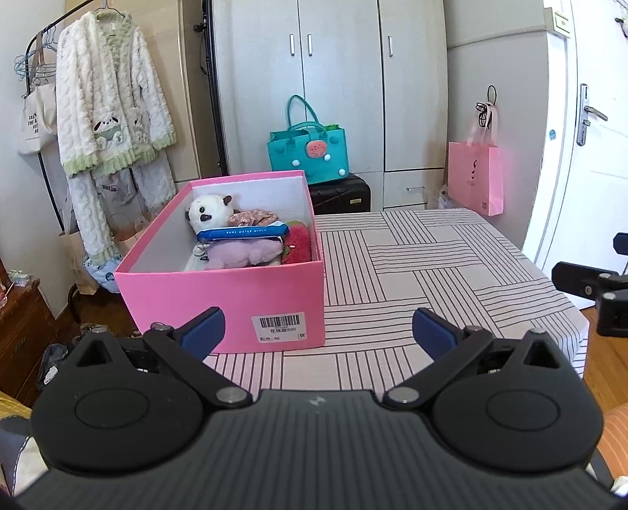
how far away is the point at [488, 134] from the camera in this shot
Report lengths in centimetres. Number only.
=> 93.2
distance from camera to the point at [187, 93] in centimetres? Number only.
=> 109.5
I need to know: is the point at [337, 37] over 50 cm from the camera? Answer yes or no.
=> yes
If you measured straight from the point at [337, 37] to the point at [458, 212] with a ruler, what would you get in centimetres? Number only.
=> 91.8
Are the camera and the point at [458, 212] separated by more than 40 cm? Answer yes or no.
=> yes
